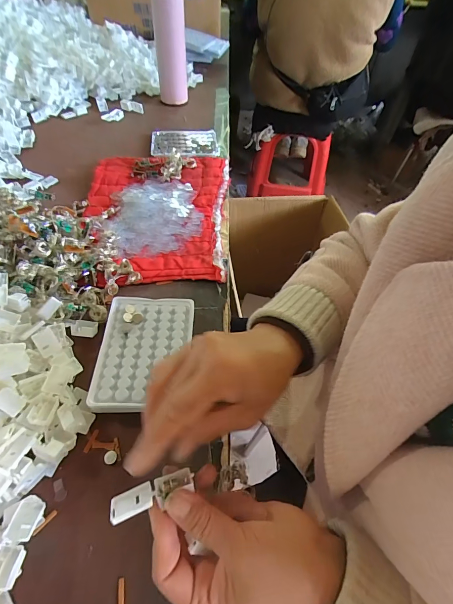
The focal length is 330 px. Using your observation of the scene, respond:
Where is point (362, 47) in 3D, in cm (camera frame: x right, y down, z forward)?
(48.3, -90.0, 115.4)

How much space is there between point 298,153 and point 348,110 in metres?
0.403

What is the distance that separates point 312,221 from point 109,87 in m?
0.644

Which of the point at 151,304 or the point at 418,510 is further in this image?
the point at 151,304

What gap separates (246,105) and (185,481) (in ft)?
8.657

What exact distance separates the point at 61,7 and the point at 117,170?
2.399 feet

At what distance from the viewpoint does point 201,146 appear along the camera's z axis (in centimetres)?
64.9

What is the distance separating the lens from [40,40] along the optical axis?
29.00 inches

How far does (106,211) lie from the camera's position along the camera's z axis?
0.499m

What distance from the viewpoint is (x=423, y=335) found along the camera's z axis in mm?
182

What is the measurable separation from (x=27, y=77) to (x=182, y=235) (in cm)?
58.8

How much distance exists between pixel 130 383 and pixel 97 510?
4.24 inches

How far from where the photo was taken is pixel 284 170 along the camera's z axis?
1912mm

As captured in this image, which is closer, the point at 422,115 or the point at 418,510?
the point at 418,510

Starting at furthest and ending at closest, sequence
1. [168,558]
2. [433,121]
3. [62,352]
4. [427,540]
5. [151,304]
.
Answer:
[433,121] > [151,304] > [62,352] > [168,558] > [427,540]

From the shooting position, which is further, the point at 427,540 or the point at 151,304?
the point at 151,304

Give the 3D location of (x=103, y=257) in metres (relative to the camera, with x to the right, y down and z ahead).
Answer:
(-0.165, -0.060, 0.435)

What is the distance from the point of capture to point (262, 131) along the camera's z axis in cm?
134.3

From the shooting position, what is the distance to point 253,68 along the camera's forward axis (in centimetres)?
140.4

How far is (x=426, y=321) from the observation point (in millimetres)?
183

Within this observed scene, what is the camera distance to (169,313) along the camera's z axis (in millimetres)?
379

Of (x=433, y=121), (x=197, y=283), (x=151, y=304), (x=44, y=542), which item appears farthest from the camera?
(x=433, y=121)

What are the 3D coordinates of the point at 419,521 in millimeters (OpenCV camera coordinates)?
(114, 129, 191)
